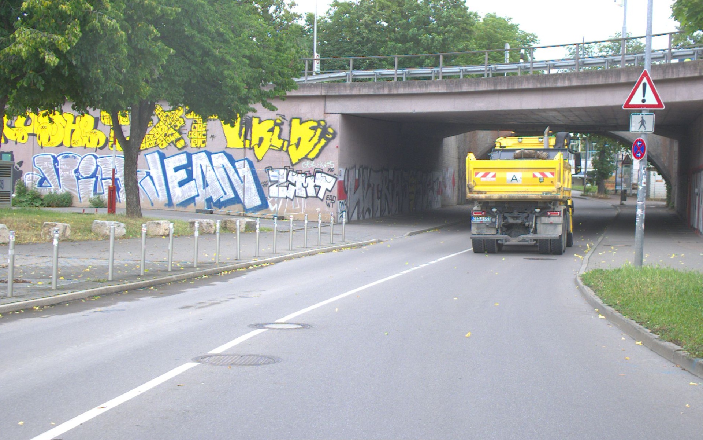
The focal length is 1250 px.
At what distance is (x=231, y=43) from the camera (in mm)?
36815

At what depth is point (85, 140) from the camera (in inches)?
2176

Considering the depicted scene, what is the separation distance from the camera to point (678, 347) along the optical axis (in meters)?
12.7

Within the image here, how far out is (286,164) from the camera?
51893 mm

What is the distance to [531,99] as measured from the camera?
45.4 meters

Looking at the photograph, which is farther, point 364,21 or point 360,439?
point 364,21

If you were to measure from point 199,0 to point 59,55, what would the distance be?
26.4 feet

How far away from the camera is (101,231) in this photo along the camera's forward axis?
33686 millimetres

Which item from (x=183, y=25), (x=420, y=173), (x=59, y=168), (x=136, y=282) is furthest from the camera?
(x=420, y=173)

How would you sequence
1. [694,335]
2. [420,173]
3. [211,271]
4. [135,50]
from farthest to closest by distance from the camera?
[420,173], [135,50], [211,271], [694,335]

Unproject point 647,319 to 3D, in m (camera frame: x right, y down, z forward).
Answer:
(3.61, 1.25, 15.14)

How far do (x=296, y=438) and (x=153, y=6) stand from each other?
23.8 meters

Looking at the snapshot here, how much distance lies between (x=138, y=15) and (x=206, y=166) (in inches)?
894

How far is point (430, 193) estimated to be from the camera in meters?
69.7

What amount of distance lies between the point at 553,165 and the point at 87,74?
12.0 m

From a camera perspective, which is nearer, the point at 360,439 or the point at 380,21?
the point at 360,439

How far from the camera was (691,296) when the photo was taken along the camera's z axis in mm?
17436

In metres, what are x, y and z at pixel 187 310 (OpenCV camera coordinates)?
(-2.18, 1.28, 16.94)

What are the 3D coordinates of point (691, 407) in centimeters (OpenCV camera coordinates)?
(263, 147, 964)

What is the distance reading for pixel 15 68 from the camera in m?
29.5

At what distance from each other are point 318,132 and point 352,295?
31.4m

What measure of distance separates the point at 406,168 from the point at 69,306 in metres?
46.2
